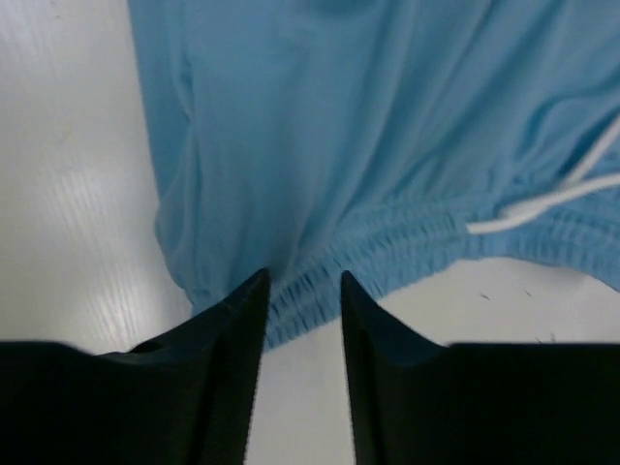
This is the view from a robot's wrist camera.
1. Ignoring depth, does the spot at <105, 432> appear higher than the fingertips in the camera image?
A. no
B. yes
A
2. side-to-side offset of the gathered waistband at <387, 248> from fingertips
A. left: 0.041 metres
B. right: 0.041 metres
B
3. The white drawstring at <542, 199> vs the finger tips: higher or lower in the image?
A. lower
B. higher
B
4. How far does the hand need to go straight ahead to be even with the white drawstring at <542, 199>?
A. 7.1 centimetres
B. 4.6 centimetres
A
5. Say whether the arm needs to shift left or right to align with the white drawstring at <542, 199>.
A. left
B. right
B
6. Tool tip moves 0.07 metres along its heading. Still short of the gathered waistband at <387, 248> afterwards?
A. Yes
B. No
B
